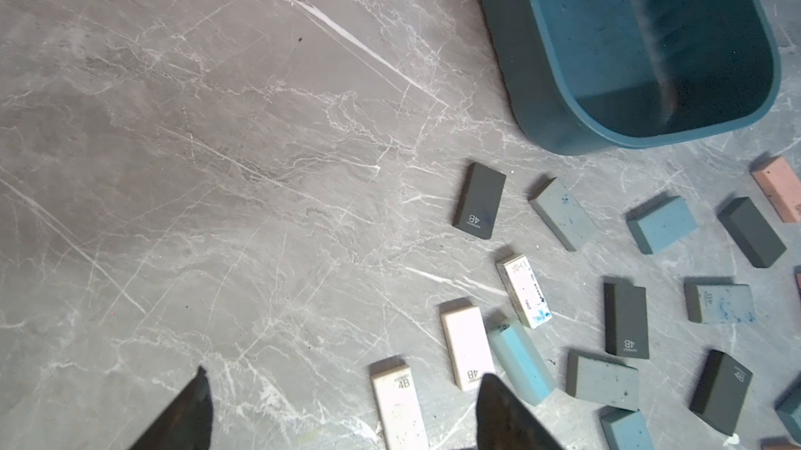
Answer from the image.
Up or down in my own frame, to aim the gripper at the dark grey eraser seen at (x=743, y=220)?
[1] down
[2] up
[1]

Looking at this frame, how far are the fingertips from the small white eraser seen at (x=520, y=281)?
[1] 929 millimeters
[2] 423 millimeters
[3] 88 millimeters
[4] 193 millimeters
[4]

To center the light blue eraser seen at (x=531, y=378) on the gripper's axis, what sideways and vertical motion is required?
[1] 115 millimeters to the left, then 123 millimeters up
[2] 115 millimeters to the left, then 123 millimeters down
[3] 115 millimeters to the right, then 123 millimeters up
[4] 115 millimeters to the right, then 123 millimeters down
[4]

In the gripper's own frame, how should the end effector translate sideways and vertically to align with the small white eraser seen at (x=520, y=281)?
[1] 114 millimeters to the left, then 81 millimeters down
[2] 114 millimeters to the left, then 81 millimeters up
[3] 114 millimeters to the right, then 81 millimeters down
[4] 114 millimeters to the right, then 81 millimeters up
[3]

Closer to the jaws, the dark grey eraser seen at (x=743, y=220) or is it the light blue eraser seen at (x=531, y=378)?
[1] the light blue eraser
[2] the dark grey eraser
[1]

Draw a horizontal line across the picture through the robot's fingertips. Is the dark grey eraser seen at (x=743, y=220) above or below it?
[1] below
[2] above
[2]

